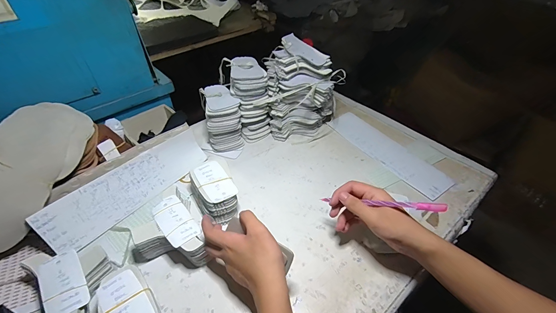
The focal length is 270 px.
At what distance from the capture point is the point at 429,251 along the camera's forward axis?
14.56 inches

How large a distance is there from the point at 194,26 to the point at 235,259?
728 mm

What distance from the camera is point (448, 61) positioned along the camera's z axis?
1389 mm

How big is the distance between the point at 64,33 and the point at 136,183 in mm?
291

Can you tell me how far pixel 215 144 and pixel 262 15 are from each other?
1.801ft

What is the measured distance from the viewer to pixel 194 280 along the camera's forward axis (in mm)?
448

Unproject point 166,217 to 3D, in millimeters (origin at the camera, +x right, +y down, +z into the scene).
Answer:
(-188, 103, 465)

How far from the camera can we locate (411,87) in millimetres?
1638

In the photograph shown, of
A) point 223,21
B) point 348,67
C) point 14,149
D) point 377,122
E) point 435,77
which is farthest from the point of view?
point 348,67

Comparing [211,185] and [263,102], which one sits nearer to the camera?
[211,185]

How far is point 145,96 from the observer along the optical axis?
0.63 meters

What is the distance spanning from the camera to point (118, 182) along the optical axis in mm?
528

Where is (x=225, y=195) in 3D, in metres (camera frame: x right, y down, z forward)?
(-0.096, 0.070, 0.496)

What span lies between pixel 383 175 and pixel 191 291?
44.3cm

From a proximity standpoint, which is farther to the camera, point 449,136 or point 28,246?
point 449,136

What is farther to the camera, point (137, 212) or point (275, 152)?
point (275, 152)

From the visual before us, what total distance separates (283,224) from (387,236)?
0.658ft

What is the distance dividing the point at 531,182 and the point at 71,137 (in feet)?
6.19

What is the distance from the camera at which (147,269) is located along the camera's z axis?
0.46 meters

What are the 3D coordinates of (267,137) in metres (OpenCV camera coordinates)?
(-0.027, -0.048, 0.708)

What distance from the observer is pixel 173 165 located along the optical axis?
0.60m

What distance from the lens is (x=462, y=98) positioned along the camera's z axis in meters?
1.38

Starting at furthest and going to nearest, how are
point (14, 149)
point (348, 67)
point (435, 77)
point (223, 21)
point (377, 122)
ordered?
point (348, 67) → point (435, 77) → point (223, 21) → point (377, 122) → point (14, 149)
